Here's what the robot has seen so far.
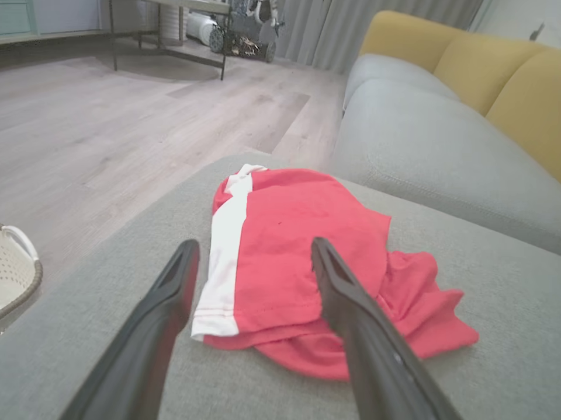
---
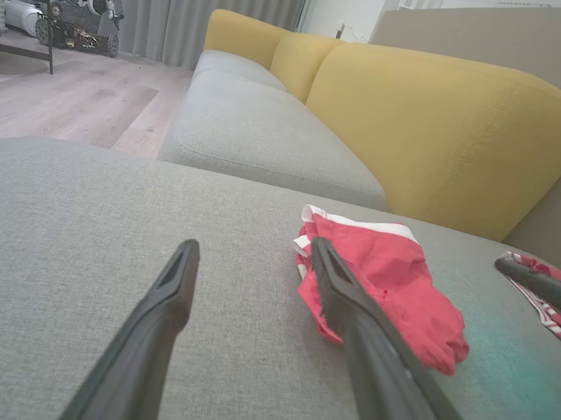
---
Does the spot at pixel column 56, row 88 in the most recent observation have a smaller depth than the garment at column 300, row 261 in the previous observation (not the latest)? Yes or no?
No.
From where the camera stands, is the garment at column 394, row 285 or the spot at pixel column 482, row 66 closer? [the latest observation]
garment at column 394, row 285
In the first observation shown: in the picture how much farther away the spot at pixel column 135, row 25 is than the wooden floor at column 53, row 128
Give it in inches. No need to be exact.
43
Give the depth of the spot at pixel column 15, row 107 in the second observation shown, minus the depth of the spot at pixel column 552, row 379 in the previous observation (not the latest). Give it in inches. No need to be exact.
37
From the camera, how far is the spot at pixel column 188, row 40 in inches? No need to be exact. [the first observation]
121
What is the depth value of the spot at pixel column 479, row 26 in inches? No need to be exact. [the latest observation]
41
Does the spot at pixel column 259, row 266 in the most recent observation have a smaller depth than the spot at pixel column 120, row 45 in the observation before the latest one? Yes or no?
Yes.
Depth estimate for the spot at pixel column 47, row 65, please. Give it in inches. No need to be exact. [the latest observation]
71
